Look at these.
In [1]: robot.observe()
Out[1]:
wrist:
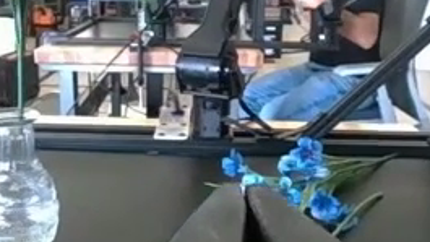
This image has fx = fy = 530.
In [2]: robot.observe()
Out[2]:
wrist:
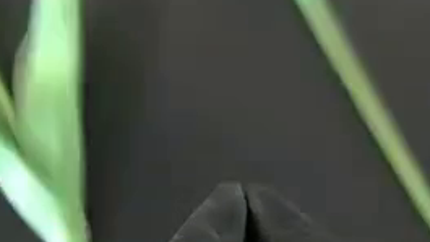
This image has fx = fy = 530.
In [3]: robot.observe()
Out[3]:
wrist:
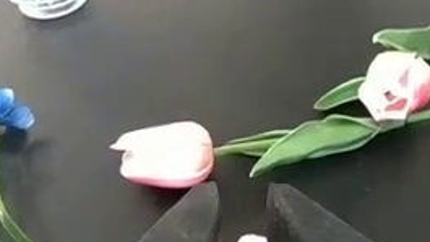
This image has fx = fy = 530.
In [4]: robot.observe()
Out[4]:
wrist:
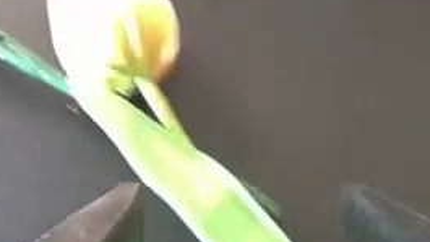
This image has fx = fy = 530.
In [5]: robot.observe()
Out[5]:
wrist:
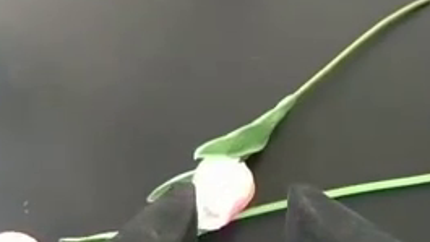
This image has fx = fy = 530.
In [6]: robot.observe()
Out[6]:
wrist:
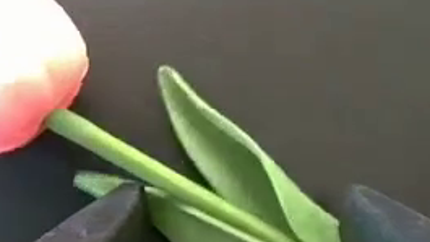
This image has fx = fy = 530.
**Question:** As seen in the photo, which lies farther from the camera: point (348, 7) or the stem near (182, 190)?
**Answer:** point (348, 7)

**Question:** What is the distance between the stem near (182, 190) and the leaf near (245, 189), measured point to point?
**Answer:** about 1.3 cm

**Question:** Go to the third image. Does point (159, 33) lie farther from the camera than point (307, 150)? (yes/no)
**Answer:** yes

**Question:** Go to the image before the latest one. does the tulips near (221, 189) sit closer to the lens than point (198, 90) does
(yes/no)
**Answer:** yes

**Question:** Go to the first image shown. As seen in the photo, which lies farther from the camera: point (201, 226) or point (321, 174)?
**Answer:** point (321, 174)

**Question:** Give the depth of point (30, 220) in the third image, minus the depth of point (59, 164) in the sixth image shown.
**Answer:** 15.7 cm

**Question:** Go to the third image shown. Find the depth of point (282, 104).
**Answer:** about 30.7 cm

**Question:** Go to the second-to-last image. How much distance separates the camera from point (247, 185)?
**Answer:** about 29.2 cm

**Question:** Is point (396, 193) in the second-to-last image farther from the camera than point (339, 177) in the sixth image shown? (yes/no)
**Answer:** yes

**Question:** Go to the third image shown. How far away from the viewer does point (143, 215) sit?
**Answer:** about 25.7 cm

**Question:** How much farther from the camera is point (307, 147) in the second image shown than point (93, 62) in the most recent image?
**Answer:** 5.5 cm

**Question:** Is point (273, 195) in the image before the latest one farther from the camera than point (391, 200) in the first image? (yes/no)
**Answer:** no

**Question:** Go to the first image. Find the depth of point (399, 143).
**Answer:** about 75.7 cm

